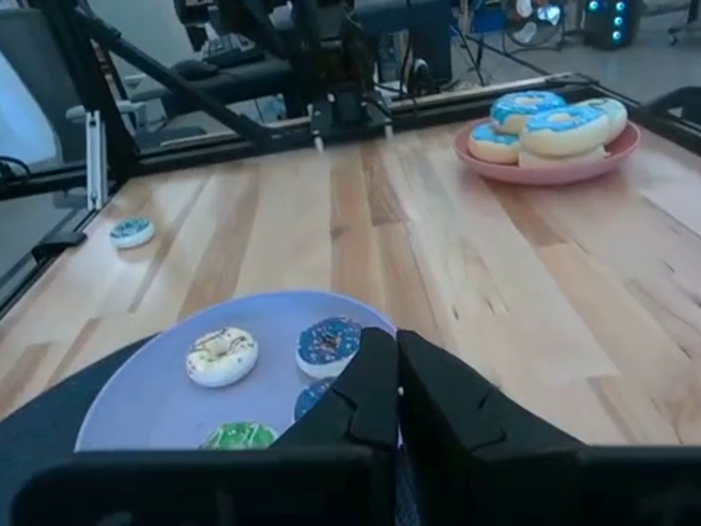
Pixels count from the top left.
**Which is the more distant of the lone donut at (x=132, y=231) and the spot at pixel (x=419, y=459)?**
The lone donut at (x=132, y=231) is deeper.

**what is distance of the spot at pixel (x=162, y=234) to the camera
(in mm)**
541 mm.

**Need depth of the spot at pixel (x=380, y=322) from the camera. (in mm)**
313 mm.

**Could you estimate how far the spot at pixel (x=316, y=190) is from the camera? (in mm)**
I'd estimate 579 mm.

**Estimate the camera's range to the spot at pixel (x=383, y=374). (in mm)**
82 mm or so.

